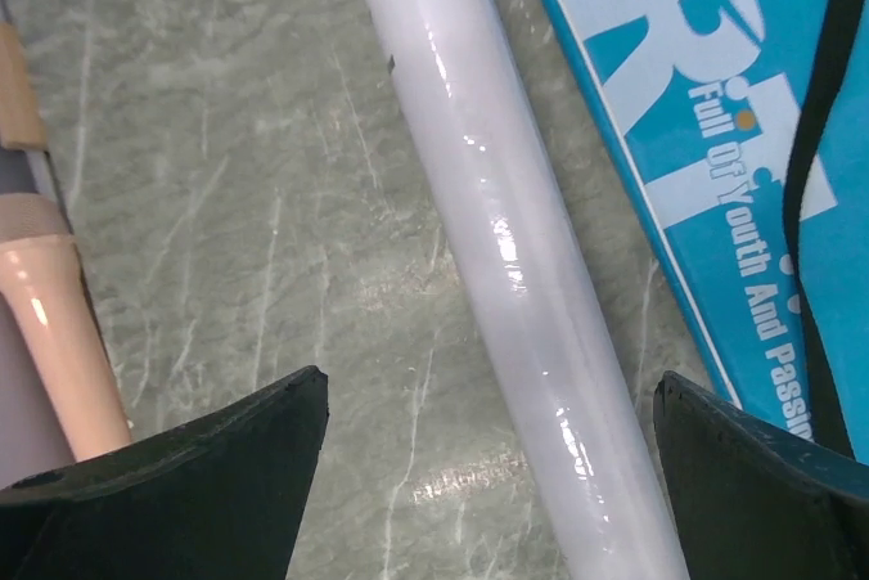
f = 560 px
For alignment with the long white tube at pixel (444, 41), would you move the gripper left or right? Hmm, left.
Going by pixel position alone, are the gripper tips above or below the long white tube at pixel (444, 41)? In the image, the gripper tips are below the long white tube at pixel (444, 41).
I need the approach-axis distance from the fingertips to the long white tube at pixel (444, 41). Around 8 inches forward.
